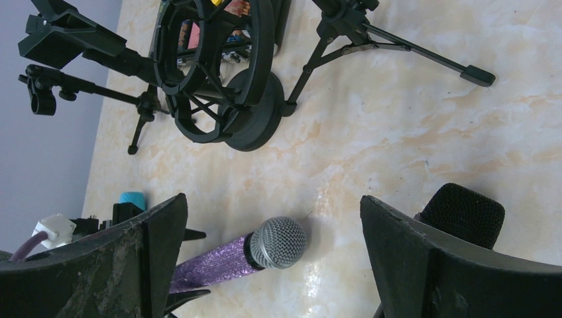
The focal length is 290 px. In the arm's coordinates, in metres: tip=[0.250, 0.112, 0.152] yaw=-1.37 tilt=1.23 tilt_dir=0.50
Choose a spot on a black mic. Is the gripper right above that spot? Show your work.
Black mic: at (461, 212)
Spot straight below the gripper: (376, 214)
Error right in the image ~ 0.072 m
Error up in the image ~ -0.003 m
Image right, in the arm's axes = (cos(yaw), sin(yaw)) = (cos(-1.37), sin(-1.37)) = (0.199, -0.980)
Image up, in the arm's axes = (-sin(yaw), cos(yaw)) = (0.980, 0.199)
Move = error right * image right + error up * image up = 0.072 * (0.199, -0.980) + (-0.003) * (0.980, 0.199) = (0.011, -0.071) m
Target = tip + move = (0.250, 0.112) + (0.011, -0.071) = (0.261, 0.041) m
Length of the move = sqrt(0.011**2 + (-0.071)**2) = 0.072 m
Lined up (within 0.02 m)? 0.072 >= 0.02, so no
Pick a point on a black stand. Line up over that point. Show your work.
Black stand: at (344, 22)
Spot straight below the gripper: (376, 214)
Error right in the image ~ 0.013 m (measured parallel to the ground, though from here the point appears left of the landing spot)
Error up in the image ~ 0.149 m
Image right, in the arm's axes = (cos(yaw), sin(yaw)) = (cos(-1.37), sin(-1.37)) = (0.199, -0.980)
Image up, in the arm's axes = (-sin(yaw), cos(yaw)) = (0.980, 0.199)
Move = error right * image right + error up * image up = 0.013 * (0.199, -0.980) + 0.149 * (0.980, 0.199) = (0.149, 0.017) m
Target = tip + move = (0.250, 0.112) + (0.149, 0.017) = (0.399, 0.129) m
Length of the move = sqrt(0.149**2 + 0.017**2) = 0.150 m
Lined up already (within 0.02 m)? 0.150 >= 0.02, so no
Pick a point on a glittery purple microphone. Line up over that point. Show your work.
Glittery purple microphone: at (270, 248)
Spot straight below the gripper: (376, 214)
Error right in the image ~ -0.082 m
Error up in the image ~ -0.030 m
Image right, in the arm's axes = (cos(yaw), sin(yaw)) = (cos(-1.37), sin(-1.37)) = (0.199, -0.980)
Image up, in the arm's axes = (-sin(yaw), cos(yaw)) = (0.980, 0.199)
Move = error right * image right + error up * image up = -0.082 * (0.199, -0.980) + (-0.030) * (0.980, 0.199) = (-0.046, 0.074) m
Target = tip + move = (0.250, 0.112) + (-0.046, 0.074) = (0.204, 0.186) m
Length of the move = sqrt((-0.046)**2 + 0.074**2) = 0.087 m
Lined up already (within 0.02 m)? 0.087 >= 0.02, so no
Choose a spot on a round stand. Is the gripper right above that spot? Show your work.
Round stand: at (250, 138)
Spot straight below the gripper: (376, 214)
Error right in the image ~ -0.145 m
Error up in the image ~ 0.097 m
Image right, in the arm's axes = (cos(yaw), sin(yaw)) = (cos(-1.37), sin(-1.37)) = (0.199, -0.980)
Image up, in the arm's axes = (-sin(yaw), cos(yaw)) = (0.980, 0.199)
Move = error right * image right + error up * image up = -0.145 * (0.199, -0.980) + 0.097 * (0.980, 0.199) = (0.066, 0.161) m
Target = tip + move = (0.250, 0.112) + (0.066, 0.161) = (0.316, 0.273) m
Length of the move = sqrt(0.066**2 + 0.161**2) = 0.174 m
Lined up (within 0.02 m)? 0.174 >= 0.02, so no
